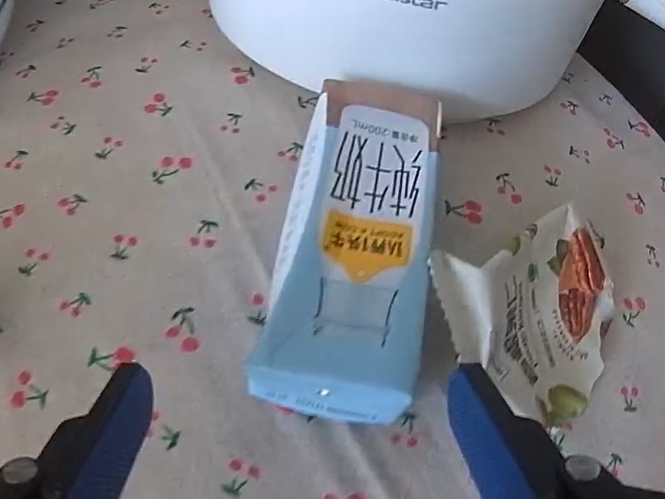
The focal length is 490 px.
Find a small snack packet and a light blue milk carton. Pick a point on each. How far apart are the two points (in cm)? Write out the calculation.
Small snack packet: pixel (529, 314), depth ≈ 17.0 cm
Light blue milk carton: pixel (339, 350), depth ≈ 13.0 cm
Difference in the image plane ≈ 7.6 cm
Depth difference = 17.0 − 13.0 = 4.0 cm
Straight-line distance = √(difference in the image plane² + depth difference²) = √(7.6² + 4.0²) = 8.6 cm
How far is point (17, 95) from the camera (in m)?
0.22
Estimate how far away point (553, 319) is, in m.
0.17
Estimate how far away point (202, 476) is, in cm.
14.5
